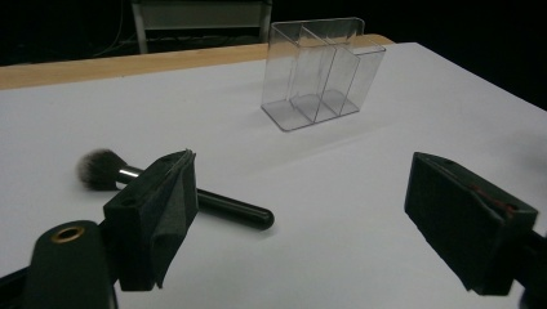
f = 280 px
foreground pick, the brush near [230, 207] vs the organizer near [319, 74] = brush
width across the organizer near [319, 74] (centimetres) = 13.2
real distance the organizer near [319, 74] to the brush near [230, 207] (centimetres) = 16.2
